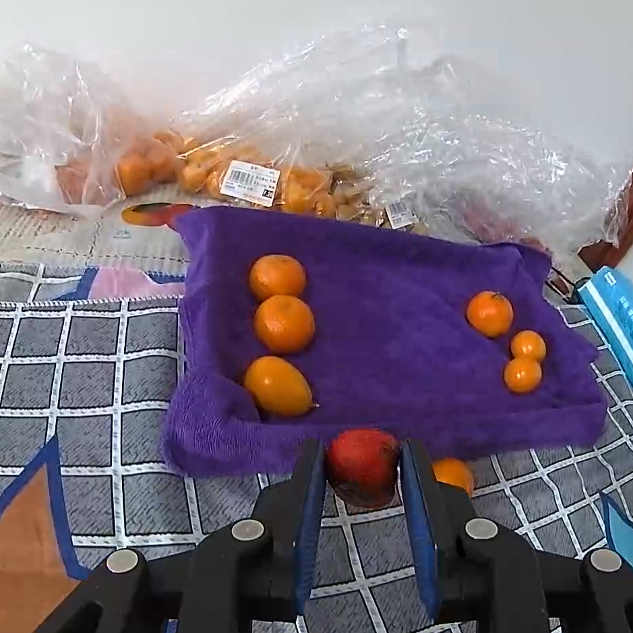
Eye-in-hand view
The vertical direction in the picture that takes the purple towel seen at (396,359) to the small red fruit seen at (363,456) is down.
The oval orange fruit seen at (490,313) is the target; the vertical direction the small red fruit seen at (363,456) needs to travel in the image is up.
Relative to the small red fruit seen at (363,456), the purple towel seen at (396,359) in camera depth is farther.
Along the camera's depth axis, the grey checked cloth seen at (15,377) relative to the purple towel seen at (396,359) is closer.
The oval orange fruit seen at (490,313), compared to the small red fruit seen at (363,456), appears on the right side in the image.
